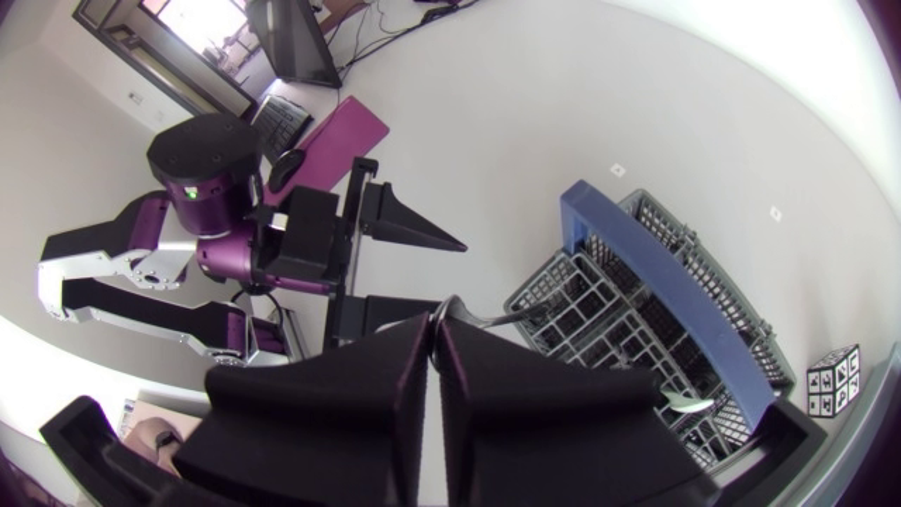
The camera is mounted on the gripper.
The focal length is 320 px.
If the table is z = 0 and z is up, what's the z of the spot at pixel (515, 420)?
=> Its height is 30.0 centimetres.
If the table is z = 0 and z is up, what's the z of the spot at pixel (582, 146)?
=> Its height is 0.0 centimetres.
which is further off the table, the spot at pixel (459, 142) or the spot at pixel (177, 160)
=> It's the spot at pixel (177, 160).
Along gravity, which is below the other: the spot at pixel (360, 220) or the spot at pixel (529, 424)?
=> It's the spot at pixel (360, 220).
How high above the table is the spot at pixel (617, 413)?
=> It's 29.2 centimetres up.
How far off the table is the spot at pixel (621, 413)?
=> It's 29.1 centimetres up.
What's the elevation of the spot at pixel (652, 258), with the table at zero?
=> It's 21.3 centimetres up.
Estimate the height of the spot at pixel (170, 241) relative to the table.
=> It's 30.1 centimetres up.
